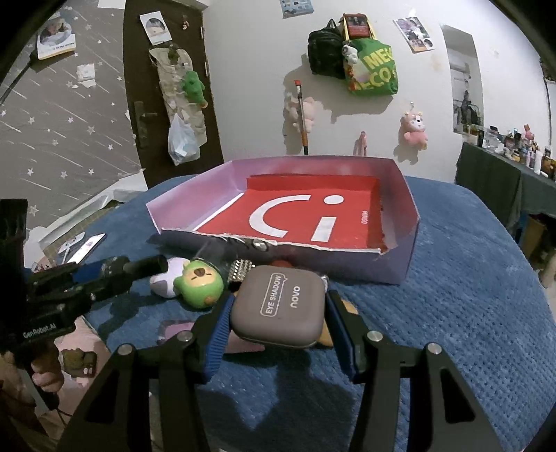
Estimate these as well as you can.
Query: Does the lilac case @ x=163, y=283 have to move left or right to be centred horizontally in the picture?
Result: right
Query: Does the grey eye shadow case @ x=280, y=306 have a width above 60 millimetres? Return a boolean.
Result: false
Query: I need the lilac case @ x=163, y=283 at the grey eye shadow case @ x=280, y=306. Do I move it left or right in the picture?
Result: right
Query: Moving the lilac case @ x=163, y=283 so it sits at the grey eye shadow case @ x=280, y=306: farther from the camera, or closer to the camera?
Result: closer
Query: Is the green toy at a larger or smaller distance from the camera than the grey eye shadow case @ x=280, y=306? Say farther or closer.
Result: farther
